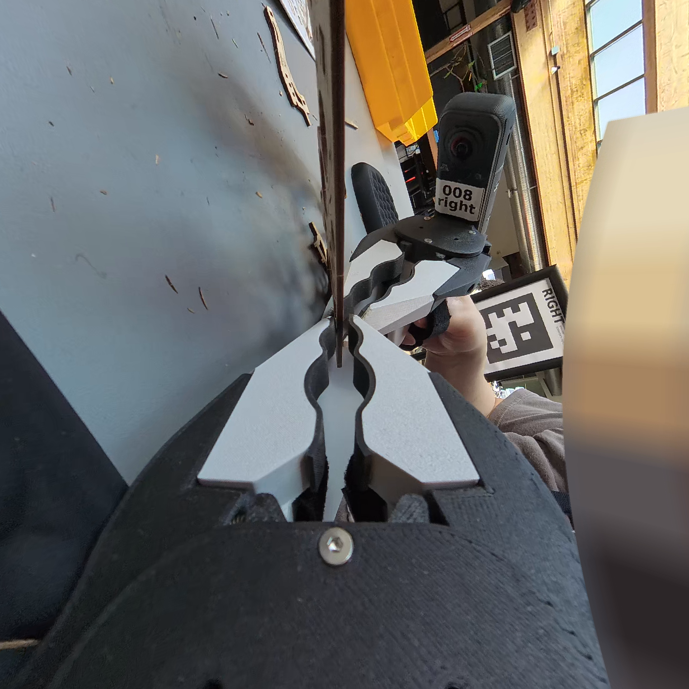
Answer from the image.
closer to viewer point x=386, y=260 vs point x=61, y=267	point x=61, y=267
range point x=259, y=15 to point x=261, y=484	0.308 meters
direct distance point x=436, y=11–point x=386, y=260	7.295 meters
point x=436, y=11 distance to camera	4.801 meters
depth of point x=83, y=119	0.088 meters
sensor-to-point x=259, y=15 distance	0.209 meters
